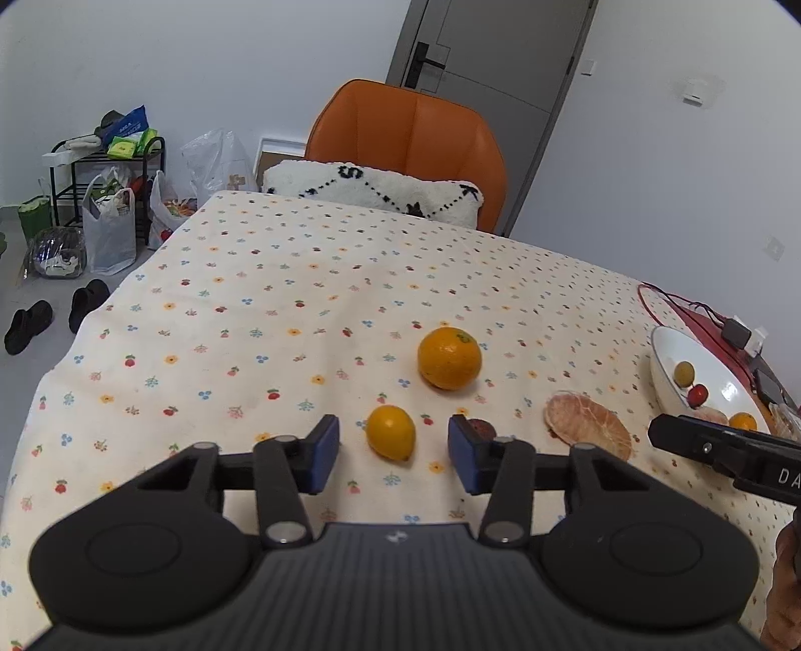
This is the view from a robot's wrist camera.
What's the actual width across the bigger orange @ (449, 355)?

around 0.039m

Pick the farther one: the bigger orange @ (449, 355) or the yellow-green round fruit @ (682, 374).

the yellow-green round fruit

